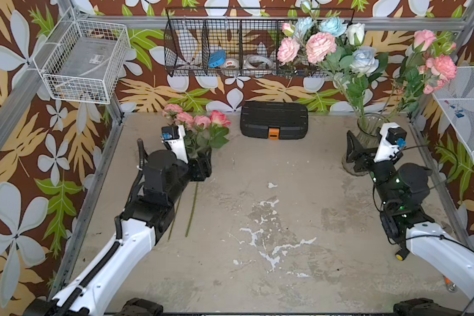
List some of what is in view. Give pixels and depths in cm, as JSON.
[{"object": "blue object in basket", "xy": [216, 59], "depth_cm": 97.1}, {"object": "white wire basket", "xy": [84, 61], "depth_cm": 87.1}, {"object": "black tool case orange latch", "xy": [261, 120], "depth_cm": 114.6}, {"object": "tape roll in basket", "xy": [259, 61], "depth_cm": 100.2}, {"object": "black wire basket back", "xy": [205, 42], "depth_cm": 98.6}]
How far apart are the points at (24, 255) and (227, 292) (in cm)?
50.7
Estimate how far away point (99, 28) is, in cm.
93.8
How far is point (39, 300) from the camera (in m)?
0.42
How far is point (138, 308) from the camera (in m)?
0.65
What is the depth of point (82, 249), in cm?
89.5
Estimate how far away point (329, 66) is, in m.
0.79
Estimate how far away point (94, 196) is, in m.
1.06
